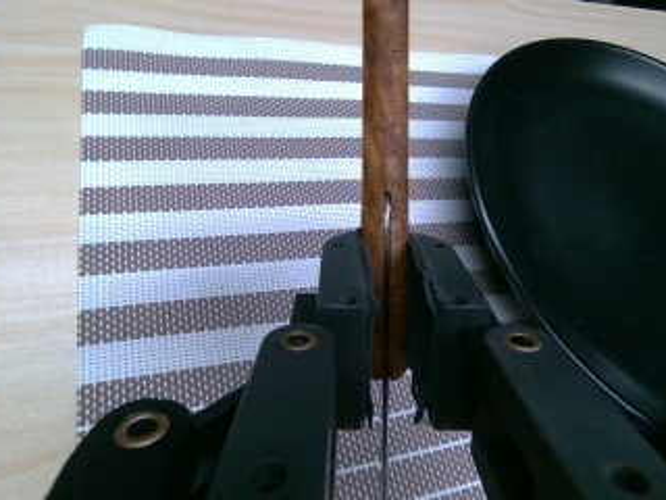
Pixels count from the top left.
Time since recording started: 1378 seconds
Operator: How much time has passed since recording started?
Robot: 1378 seconds have passed since recording started.
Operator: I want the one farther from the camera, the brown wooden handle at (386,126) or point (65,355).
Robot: Point (65,355).
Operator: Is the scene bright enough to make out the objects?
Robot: Yes, it's well lit
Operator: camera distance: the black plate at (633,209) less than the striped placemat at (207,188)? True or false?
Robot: False.
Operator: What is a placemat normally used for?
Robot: Protecting the table under dishes
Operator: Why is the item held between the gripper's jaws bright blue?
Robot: It isn't blue; it's brown.
